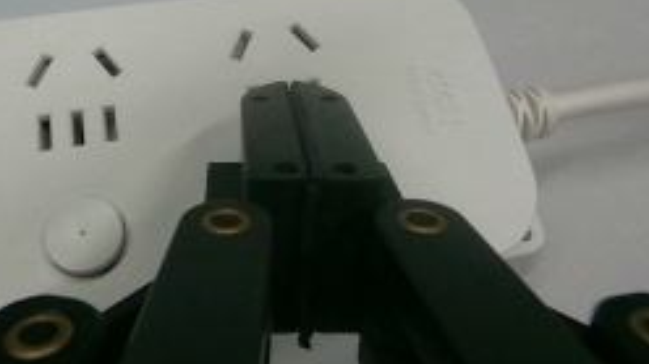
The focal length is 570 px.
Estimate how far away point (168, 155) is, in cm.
11.1
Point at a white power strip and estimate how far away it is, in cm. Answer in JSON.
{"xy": [19, 171], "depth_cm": 10.8}
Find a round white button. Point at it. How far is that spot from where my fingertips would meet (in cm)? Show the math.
Where the fingertips would meet: pixel (299, 170), depth ~ 11.2 cm
Round white button: pixel (85, 236), depth ~ 10.2 cm
Forward = object depth - fingertip depth = 10.2 - 11.2 = -1.0 cm
Right of the fingertips ~ -3.9 cm
Down from the fingertips ~ 1.2 cm
Straight-line distance = sqrt(forward**2 + right**2 + down**2) = sqrt((-1.0)**2 + (-3.9)**2 + 1.2**2) = 4.2 cm
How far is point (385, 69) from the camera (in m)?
0.122
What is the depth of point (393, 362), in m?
0.075
